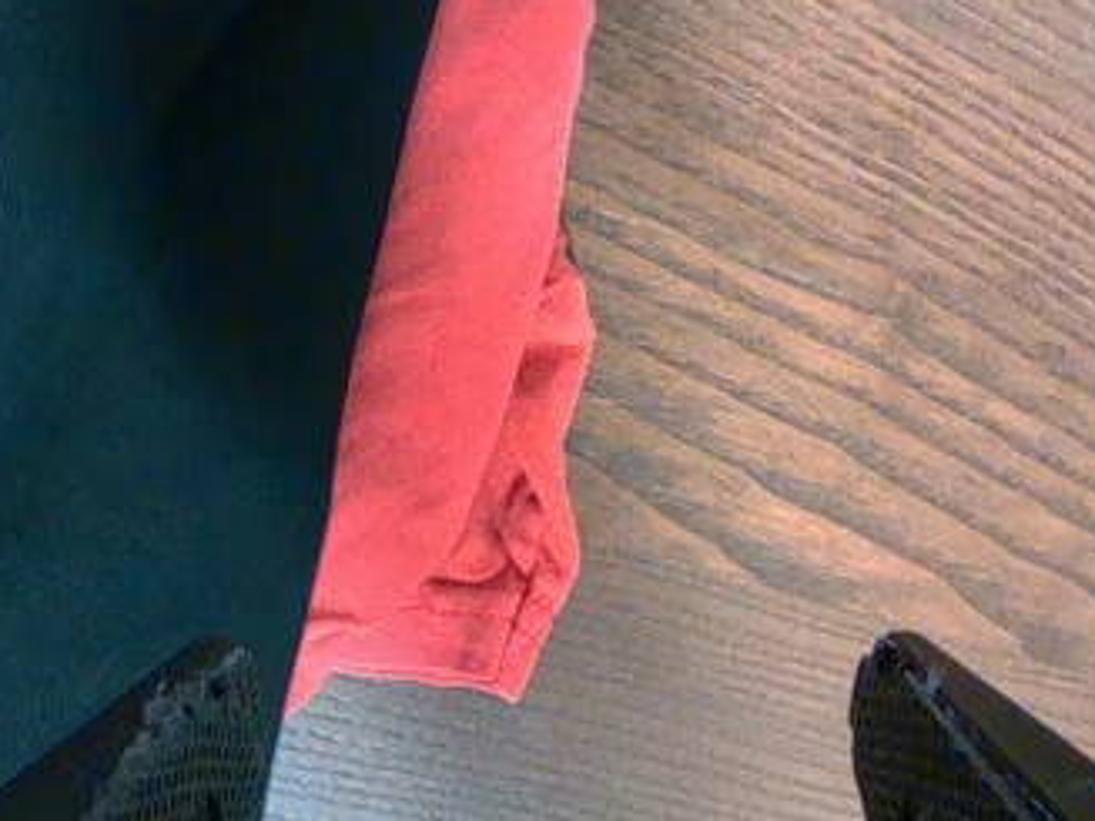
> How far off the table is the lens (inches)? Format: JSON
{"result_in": 8.9}
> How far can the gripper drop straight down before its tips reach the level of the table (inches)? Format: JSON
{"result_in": 5.4}
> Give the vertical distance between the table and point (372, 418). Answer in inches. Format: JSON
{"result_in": 0.7}
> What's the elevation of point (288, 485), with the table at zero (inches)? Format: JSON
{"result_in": 0.7}
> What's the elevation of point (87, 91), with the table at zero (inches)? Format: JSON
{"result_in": 1.3}
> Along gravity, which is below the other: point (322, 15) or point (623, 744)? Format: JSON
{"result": "point (623, 744)"}
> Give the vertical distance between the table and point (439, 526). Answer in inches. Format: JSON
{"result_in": 0.7}
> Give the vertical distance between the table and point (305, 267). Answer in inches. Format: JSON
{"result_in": 0.8}
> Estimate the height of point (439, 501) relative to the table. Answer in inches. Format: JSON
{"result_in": 0.7}
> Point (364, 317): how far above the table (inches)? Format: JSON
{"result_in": 0.6}
